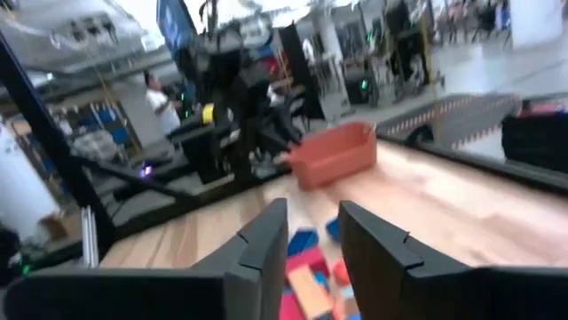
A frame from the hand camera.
<question>Gripper-to-red block @ (290, 303) alignment offset, please. Use metres. Answer in a sentence.</question>
<answer>I'd say 0.009 meters to the left and 0.187 meters down.</answer>
<question>Forward distance along the gripper's axis, fingertips to the blue block @ (304, 240)? Use metres. Tell me briefly.</question>
<answer>Around 0.251 meters to go.</answer>
<question>What's the distance between the gripper's fingertips and the orange block @ (314, 300)? Use metres. Tell me briefly.</question>
<answer>0.209 meters, roughly.</answer>
